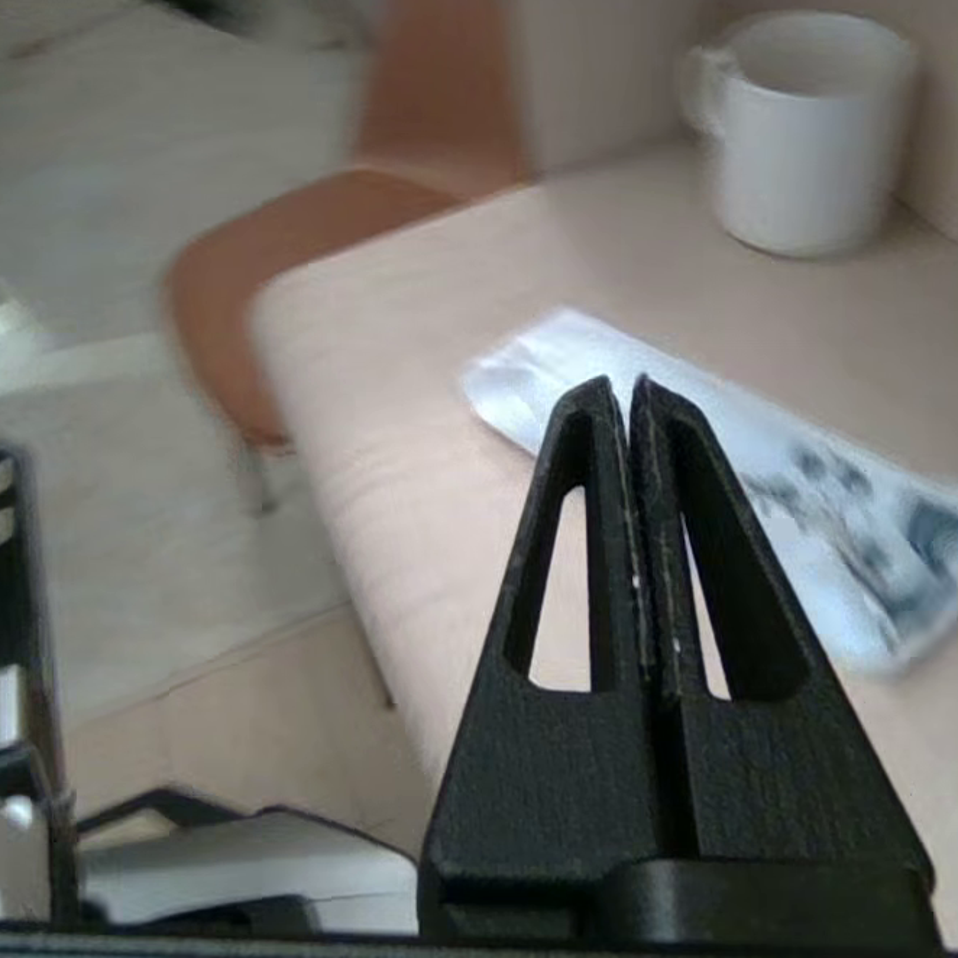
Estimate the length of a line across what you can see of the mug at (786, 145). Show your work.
Real size ≈ 12.6 cm
Edges: (769, 251), (808, 11)
Size in the image = √((808 - 769)² + (251 - 11)²) = 243 px
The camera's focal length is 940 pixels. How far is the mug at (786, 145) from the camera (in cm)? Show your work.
Depth = focal length × real size / size in the image = 940 × 12.6 / 243 = 48.7 cm
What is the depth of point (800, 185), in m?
0.47
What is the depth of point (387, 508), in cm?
42.6
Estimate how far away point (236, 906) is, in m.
0.82
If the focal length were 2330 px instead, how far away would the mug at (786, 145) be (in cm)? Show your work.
Depth = focal length × real size / size in the image = 2330 × 12.6 / 243 = 120.8 cm
